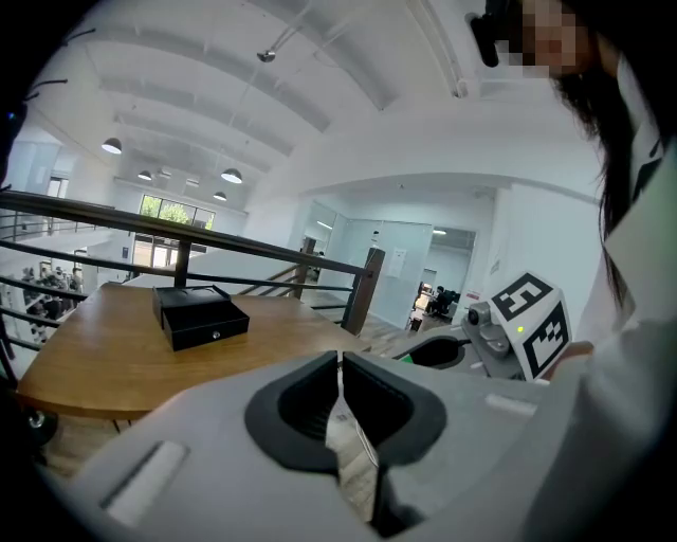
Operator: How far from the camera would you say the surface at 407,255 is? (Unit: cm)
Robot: 327.6 cm
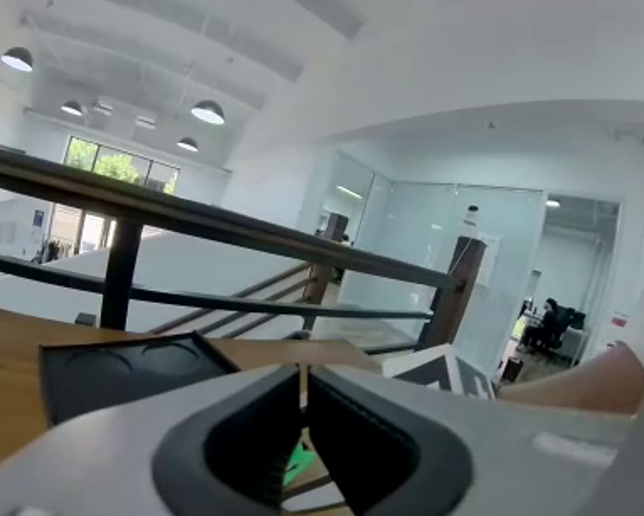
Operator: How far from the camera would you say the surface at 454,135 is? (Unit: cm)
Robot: 293.5 cm
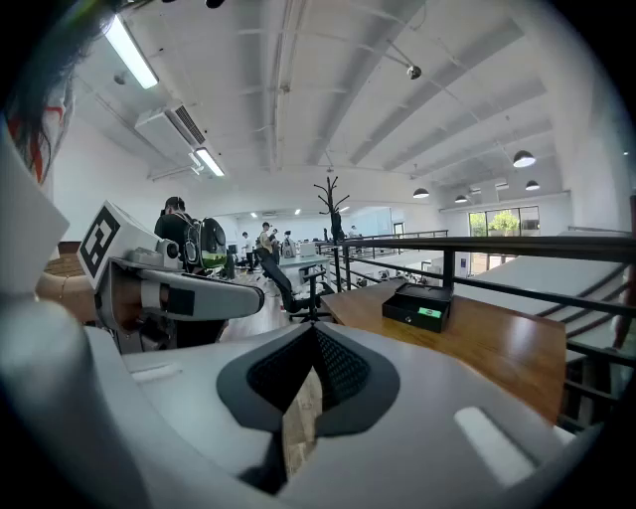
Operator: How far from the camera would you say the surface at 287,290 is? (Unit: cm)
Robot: 158.5 cm
